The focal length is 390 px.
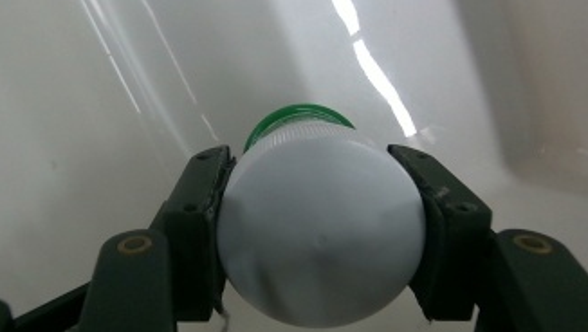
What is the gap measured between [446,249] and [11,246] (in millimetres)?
182

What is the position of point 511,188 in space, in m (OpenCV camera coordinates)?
(0.090, 0.009, 0.167)

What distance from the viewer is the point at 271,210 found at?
0.074 meters

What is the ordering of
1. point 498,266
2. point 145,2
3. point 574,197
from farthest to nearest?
1. point 574,197
2. point 145,2
3. point 498,266

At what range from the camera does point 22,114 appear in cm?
15.3

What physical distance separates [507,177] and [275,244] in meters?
0.131

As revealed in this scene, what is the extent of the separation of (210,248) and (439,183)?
4.8cm

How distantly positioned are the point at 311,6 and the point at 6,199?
5.94 inches

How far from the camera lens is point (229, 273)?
0.250ft

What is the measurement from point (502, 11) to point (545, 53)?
0.024 metres

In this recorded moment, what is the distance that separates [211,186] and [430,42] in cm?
11.3

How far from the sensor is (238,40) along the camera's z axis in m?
0.149

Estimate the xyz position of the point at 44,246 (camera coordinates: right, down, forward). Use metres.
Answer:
(-0.111, 0.036, 0.169)

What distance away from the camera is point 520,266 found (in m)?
0.064

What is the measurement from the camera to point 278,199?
7.3cm

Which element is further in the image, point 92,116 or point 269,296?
point 92,116

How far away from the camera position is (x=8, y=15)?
14.3 centimetres

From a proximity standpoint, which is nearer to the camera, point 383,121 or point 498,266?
point 498,266

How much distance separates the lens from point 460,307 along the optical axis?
7.7 centimetres

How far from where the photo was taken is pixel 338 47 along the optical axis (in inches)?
5.95

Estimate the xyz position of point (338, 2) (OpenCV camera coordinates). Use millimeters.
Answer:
(16, -62, 147)

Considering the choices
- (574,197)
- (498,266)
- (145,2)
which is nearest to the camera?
(498,266)
